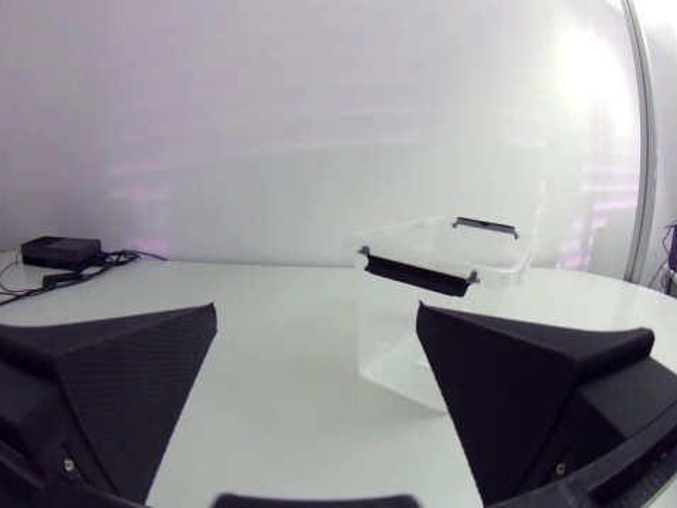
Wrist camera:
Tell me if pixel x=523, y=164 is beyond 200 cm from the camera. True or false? false
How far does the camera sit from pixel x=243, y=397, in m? 0.325 m from the camera.
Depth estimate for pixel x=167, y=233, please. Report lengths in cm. Roughly 74.8 cm from the viewpoint.
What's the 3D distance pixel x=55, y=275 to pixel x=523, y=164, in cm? My estimate is 128.1 cm.
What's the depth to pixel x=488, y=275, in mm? Roughly 255 mm.
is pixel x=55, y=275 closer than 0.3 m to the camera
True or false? false
